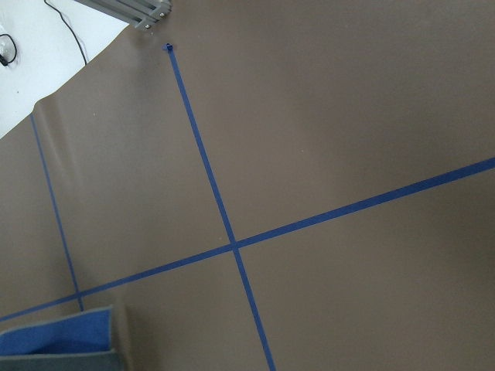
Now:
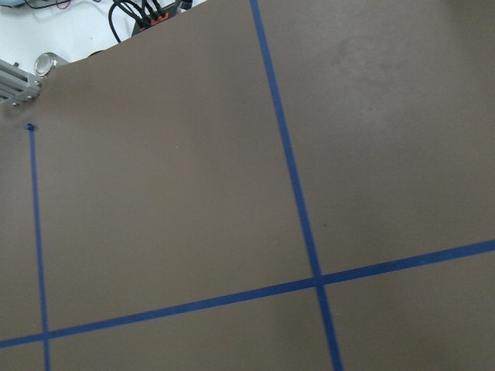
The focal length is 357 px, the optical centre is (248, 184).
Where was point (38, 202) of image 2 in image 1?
[195, 122]
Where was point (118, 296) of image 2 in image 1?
[306, 196]
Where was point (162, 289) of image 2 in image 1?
[357, 181]
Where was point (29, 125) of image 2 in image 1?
[167, 45]
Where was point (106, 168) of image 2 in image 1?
[264, 70]
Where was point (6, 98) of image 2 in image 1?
[140, 20]
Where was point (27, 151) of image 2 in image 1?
[171, 74]
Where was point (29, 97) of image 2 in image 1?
[162, 15]
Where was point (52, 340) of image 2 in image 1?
[242, 249]
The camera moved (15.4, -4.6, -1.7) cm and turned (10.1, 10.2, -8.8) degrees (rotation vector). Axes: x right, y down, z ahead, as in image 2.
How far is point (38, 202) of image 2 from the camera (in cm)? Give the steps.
Match in image 1: (195, 122)
Lens distortion: small
Without the rotation = (195, 122) rotated by (-10.1, -10.2, 8.8) degrees = (135, 172)
Shift in x = 135 - 38 = 97 px
Pixels from centre = 135 - 248 = -113 px
Depth = (focal length × move right - pixels from centre × move ahead) / shift = (357 × 15.4 - (-113) × (-1.7)) / 97 = (5497.8 - 192.1) / 97 = 5305.7 / 97 = 54.7 cm
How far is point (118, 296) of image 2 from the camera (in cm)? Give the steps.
Match in image 1: (306, 196)
Lens distortion: small
Without the rotation = (306, 196) rotated by (-10.1, -10.2, 8.8) degrees = (235, 263)
Shift in x = 235 - 118 = 117 px
Pixels from centre = 235 - 248 = -13 px
Depth = (focal length × move right - pixels from centre × move ahead) / shift = (357 × 15.4 - (-13) × (-1.7)) / 117 = (5497.8 - 22.1) / 117 = 5475.7 / 117 = 46.8 cm
